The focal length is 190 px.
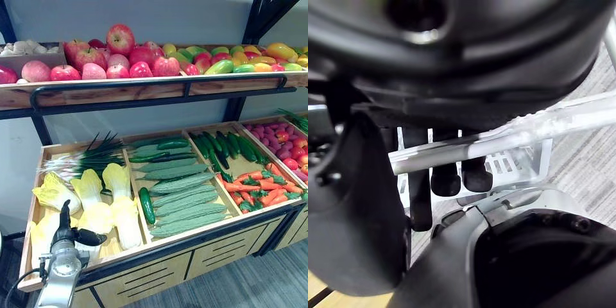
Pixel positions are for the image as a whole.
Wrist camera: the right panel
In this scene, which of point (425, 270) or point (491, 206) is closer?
point (425, 270)

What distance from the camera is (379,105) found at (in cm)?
5.3

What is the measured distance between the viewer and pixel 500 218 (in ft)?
0.395

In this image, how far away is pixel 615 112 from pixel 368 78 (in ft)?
0.409

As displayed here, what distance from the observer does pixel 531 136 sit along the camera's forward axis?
0.098 metres

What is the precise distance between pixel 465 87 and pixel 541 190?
130mm

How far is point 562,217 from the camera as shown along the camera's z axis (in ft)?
0.367

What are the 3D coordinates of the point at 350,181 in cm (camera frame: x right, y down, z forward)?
(-2.6, 0.7, 4.4)

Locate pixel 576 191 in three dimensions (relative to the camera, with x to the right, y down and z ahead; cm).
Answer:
(36.6, 12.1, 64.2)

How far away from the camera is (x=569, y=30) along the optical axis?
0.150 feet

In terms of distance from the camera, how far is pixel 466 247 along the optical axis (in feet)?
0.293

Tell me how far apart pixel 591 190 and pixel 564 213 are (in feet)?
2.069

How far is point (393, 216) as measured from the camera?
6.6 cm

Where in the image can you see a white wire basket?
(514, 160)

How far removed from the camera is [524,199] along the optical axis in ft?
0.472

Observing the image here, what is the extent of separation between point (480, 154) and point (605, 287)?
69 mm

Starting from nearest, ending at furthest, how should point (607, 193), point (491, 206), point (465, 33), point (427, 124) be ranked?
point (465, 33), point (427, 124), point (491, 206), point (607, 193)

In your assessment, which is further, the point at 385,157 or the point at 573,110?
the point at 573,110
